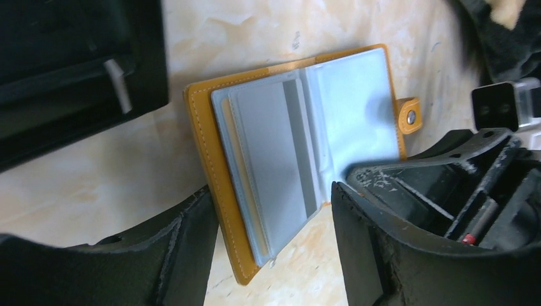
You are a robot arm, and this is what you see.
Input: Tell me how far into the scene the spot at pixel (x=187, y=90) sits, measured from the camera. Measure in centimetres.
Output: 12.0 cm.
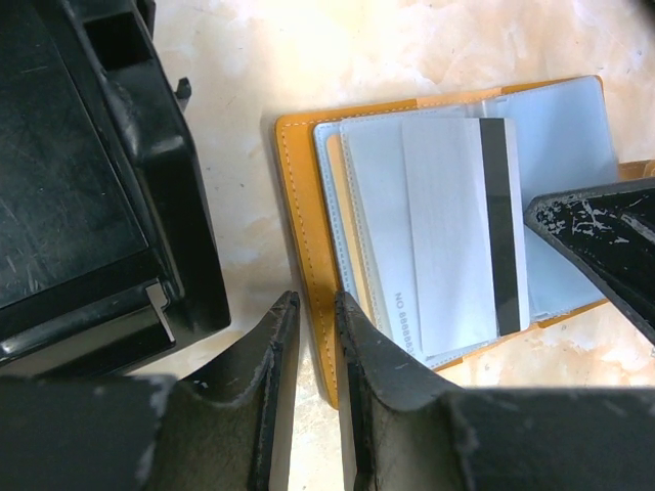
Input: Tell me how far into the scene the spot at pixel (x=303, y=264) sits, measured from the camera. Measure in centimetres.
Output: 15.0 cm.
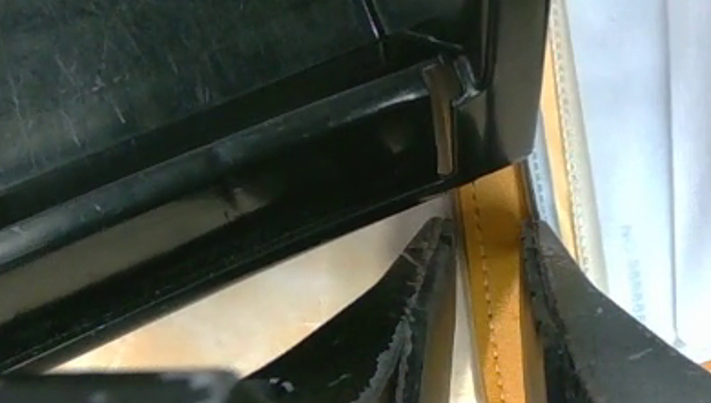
Input: Tell me how far into the scene the spot at pixel (x=659, y=261) sits, measured from the camera. Measure in centimetres.
Output: 15.0 cm.
